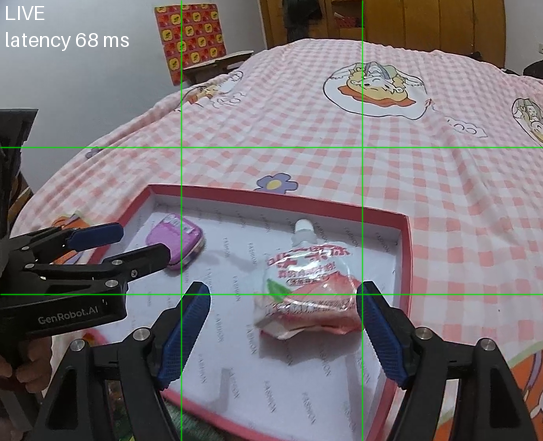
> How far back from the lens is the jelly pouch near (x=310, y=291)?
0.142 m.
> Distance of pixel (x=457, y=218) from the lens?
0.192 m.
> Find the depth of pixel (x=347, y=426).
0.104 m.
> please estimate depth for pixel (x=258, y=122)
0.417 m.
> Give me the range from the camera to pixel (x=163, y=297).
0.193 m.
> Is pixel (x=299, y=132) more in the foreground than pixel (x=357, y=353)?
No.
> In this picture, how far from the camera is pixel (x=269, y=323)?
0.135 m.
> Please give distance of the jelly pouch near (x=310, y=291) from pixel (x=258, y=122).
0.357 m.
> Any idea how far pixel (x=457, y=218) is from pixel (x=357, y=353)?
0.168 m.
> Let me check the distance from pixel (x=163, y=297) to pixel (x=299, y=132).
0.314 m.
